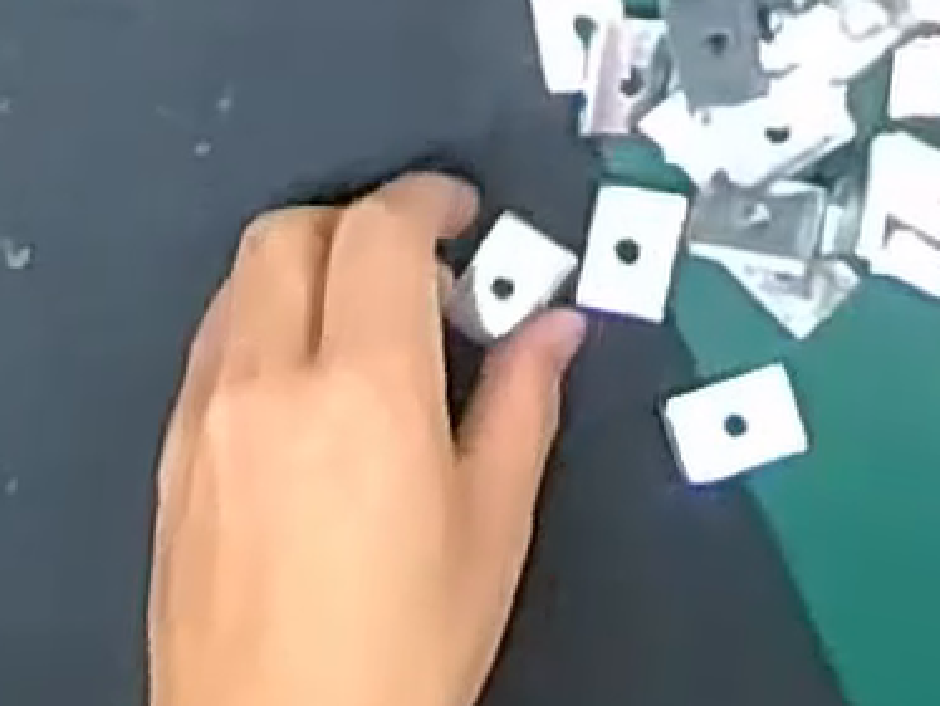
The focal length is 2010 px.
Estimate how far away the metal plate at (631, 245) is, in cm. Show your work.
Endpoints: (645, 187), (616, 315)
True size ≈ 2.9 cm
Size in pixels = sqrt((645 - 616)^2 + (315 - 187)^2) = 131 px
Distance from the camera = focal length * true size / size in pixels = 2010 * 2.9 / 131 = 44.5 cm
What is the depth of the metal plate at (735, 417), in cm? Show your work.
Endpoints: (670, 447), (798, 404)
True size ≈ 3.0 cm
Size in pixels = sqrt((798 - 670)^2 + (447 - 404)^2) = 135 px
Distance from the camera = focal length * true size / size in pixels = 2010 * 3.0 / 135 = 44.7 cm
